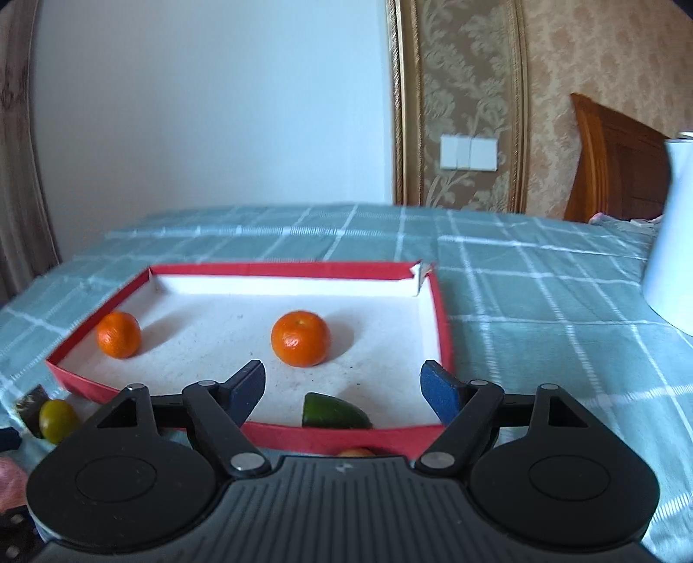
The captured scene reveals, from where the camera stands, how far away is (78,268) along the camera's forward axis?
17.47 inches

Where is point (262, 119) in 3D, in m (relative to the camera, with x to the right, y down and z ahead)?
(-0.223, -0.465, 0.784)

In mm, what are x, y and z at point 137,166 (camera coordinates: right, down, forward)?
(-639, -379, 804)

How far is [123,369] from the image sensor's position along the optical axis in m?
0.227

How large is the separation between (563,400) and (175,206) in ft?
3.391

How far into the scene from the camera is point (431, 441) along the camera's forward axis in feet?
0.495

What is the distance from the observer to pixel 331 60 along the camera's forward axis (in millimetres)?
718

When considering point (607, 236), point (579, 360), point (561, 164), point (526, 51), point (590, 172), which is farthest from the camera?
point (561, 164)

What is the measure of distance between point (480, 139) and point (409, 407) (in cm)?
81.1

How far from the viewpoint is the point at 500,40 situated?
62.1cm

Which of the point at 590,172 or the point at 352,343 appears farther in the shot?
the point at 590,172

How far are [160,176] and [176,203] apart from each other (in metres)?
0.100

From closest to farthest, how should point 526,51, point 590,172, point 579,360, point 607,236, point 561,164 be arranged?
point 579,360 < point 607,236 < point 526,51 < point 590,172 < point 561,164

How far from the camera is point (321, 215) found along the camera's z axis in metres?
0.580

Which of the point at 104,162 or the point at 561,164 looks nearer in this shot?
the point at 104,162

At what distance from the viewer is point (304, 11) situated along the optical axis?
2.090ft

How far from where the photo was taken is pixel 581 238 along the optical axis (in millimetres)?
465

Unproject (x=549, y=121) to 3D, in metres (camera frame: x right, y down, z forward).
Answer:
(0.656, -0.532, 0.776)

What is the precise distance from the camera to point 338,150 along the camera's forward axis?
0.840 metres

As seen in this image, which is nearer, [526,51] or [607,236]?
[607,236]

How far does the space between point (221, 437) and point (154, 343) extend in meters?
0.247

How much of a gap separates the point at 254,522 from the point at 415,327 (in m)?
0.243

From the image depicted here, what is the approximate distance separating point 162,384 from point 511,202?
958 mm
